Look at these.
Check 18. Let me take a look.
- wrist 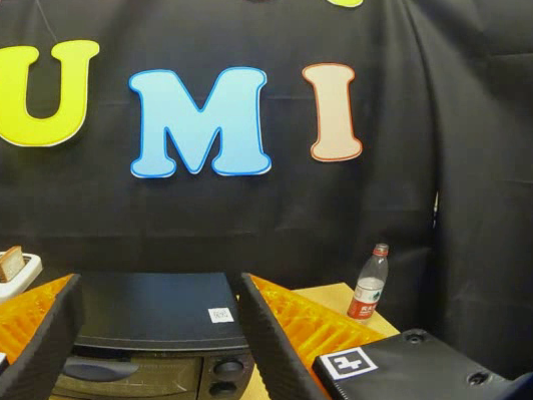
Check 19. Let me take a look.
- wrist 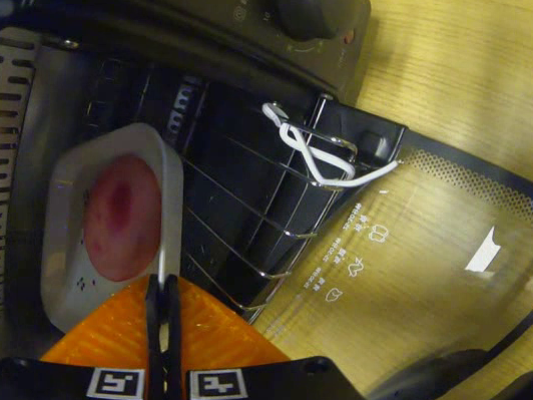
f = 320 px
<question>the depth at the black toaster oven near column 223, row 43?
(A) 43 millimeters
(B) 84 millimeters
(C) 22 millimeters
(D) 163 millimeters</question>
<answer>B</answer>
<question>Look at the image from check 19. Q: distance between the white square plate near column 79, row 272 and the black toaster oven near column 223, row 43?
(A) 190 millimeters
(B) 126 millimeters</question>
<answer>A</answer>
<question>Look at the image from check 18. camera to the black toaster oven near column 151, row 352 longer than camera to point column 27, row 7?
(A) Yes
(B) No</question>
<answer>B</answer>
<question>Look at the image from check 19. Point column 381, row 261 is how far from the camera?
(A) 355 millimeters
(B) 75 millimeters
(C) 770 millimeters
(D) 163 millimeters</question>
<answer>D</answer>
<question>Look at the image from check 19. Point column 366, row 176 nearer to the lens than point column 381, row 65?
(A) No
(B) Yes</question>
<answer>B</answer>
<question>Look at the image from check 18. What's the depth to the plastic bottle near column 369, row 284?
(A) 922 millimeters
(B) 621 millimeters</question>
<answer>B</answer>
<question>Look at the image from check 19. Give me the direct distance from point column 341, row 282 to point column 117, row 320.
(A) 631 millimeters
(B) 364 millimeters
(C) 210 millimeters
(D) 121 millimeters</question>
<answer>D</answer>
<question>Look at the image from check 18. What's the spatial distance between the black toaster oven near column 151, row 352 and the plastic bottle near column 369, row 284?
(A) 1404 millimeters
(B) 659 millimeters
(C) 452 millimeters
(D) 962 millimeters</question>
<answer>C</answer>
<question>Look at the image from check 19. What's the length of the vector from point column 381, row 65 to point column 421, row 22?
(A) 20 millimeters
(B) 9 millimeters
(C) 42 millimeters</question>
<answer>C</answer>
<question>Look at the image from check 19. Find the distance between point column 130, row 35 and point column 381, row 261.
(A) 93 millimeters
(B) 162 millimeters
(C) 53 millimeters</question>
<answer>B</answer>
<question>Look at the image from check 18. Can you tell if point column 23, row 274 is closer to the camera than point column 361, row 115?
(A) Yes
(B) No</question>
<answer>A</answer>
